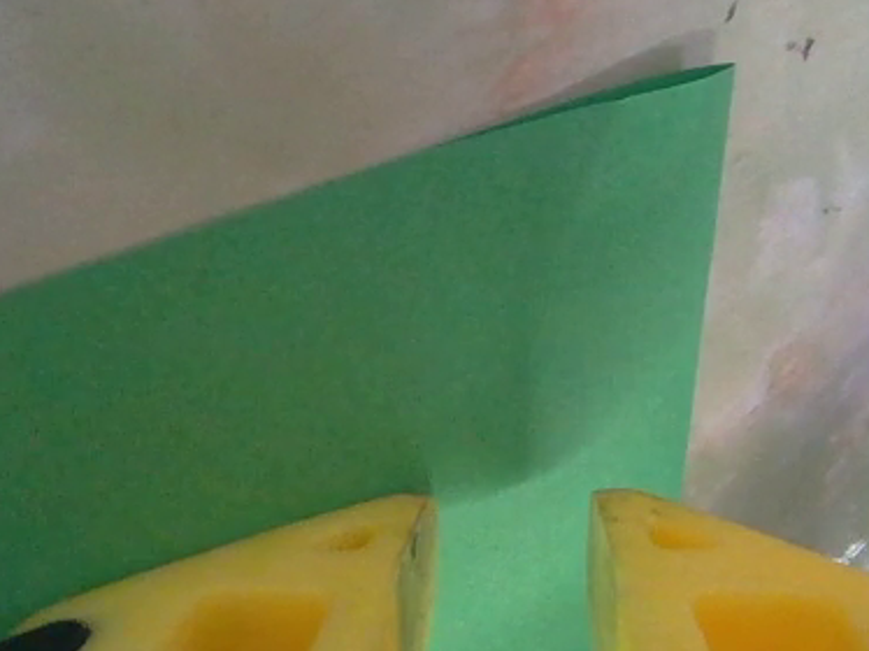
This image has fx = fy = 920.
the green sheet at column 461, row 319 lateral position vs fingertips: Left: 0.004 m
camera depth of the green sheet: 0.085 m
